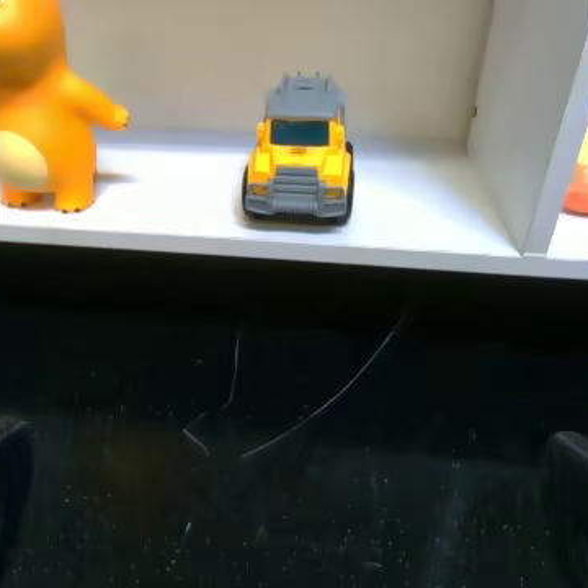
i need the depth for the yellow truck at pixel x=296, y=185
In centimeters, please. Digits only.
28.6
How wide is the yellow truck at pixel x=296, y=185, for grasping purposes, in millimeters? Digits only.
53
